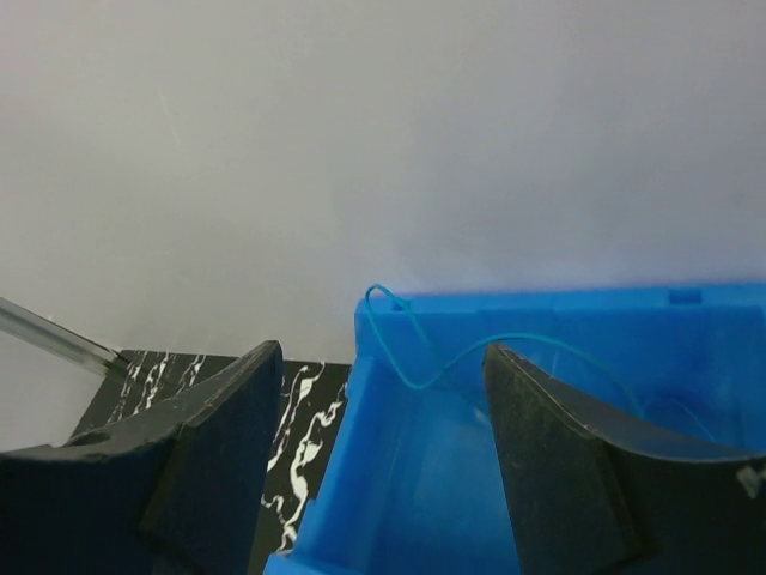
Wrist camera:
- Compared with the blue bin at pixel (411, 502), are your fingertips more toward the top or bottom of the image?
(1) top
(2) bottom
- 1
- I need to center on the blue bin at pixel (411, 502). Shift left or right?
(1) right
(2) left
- 1
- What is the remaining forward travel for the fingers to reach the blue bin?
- 1.3 cm
